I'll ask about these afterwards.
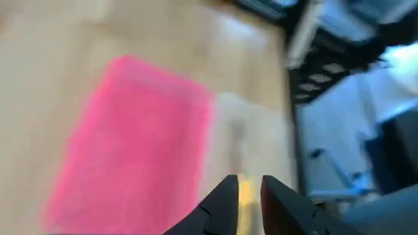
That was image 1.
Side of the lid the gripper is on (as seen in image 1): right
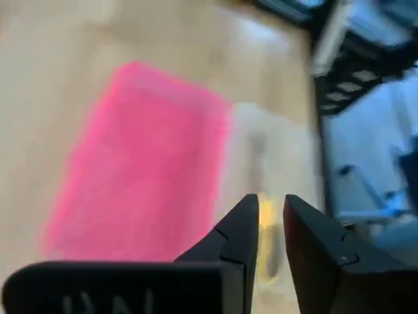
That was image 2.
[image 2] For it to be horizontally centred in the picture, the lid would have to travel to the right.
